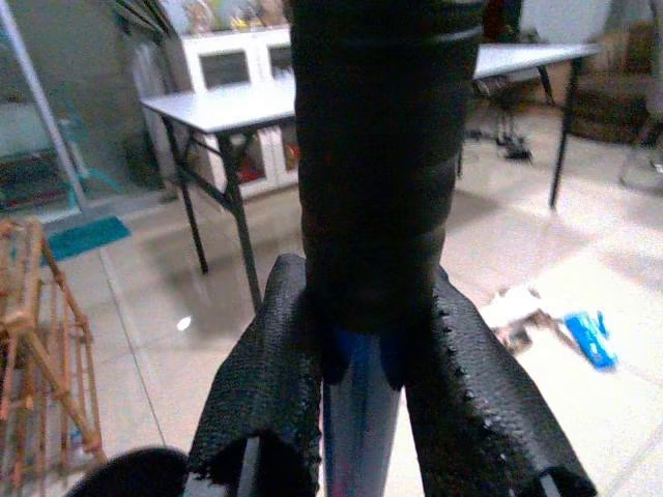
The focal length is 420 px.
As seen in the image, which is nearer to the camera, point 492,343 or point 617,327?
point 492,343

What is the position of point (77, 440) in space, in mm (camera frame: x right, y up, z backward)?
(-653, -510, -1070)

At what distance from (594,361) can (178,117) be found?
1316 millimetres

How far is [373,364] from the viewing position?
0.251 feet

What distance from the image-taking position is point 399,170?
0.189 feet

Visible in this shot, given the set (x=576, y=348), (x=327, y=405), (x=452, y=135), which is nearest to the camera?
(x=452, y=135)

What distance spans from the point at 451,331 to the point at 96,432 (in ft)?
4.157

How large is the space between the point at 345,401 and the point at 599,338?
136.3 centimetres

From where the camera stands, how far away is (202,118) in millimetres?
1067

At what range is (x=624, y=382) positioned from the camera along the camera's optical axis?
1093 millimetres

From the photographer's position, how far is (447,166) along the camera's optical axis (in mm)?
61

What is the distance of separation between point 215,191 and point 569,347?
1131 mm

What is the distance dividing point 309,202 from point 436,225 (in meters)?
0.021

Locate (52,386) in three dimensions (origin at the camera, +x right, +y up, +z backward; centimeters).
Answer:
(-58.3, -30.2, -87.0)

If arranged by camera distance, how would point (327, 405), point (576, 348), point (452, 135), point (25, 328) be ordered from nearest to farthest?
1. point (452, 135)
2. point (327, 405)
3. point (25, 328)
4. point (576, 348)

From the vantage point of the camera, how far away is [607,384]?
1.091 m

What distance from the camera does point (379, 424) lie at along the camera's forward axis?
9.1 cm

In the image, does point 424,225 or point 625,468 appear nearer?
point 424,225

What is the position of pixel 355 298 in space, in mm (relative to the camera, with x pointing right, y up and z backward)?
(4, -9, -68)

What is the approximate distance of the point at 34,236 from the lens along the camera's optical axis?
3.780 ft

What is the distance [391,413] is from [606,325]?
146.6 centimetres

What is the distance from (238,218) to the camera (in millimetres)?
1086

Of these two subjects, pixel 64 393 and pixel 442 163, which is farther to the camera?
pixel 64 393
